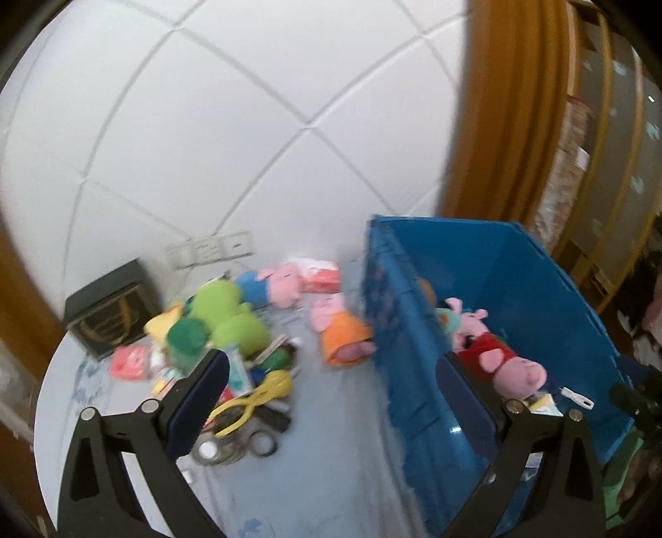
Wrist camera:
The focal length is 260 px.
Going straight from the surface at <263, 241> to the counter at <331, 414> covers 19.2 in.
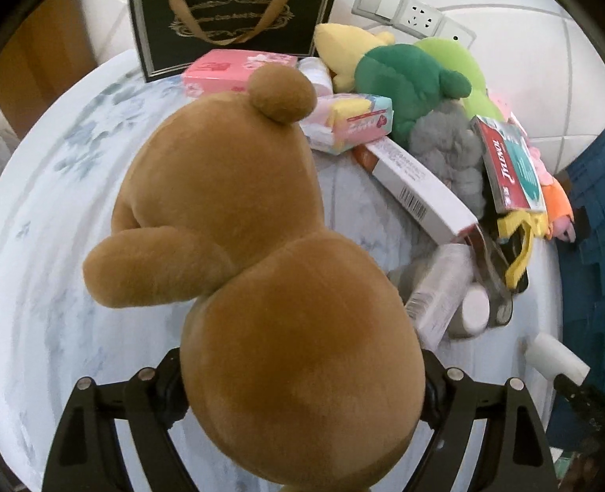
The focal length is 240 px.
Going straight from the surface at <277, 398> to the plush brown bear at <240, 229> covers 2.0 in.
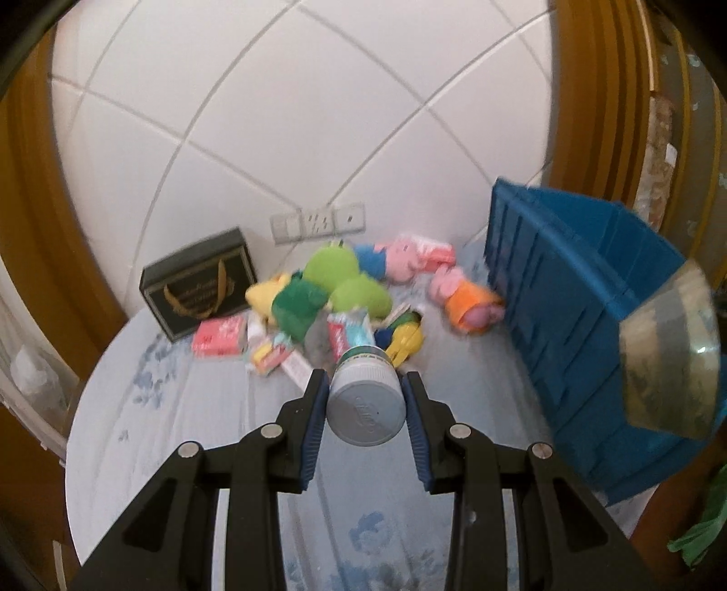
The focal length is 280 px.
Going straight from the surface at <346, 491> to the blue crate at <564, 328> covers 15.4 in.
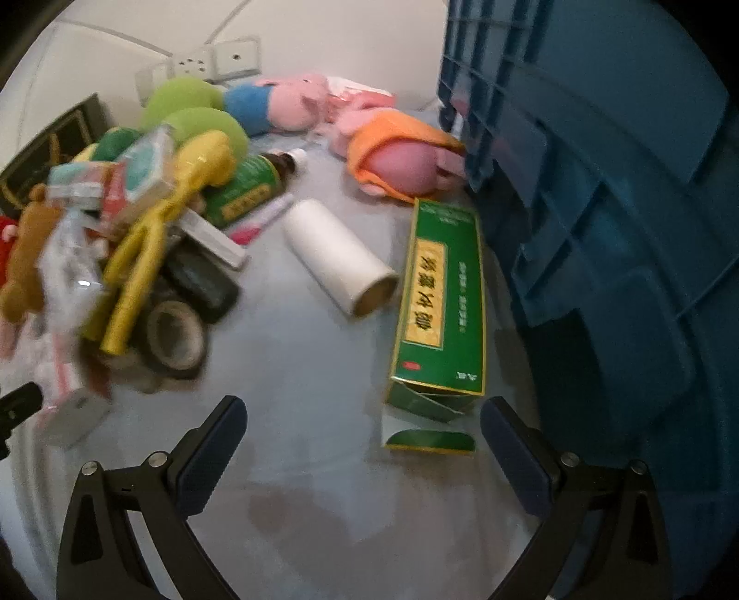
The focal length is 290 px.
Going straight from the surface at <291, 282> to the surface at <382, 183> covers 5.1 in.
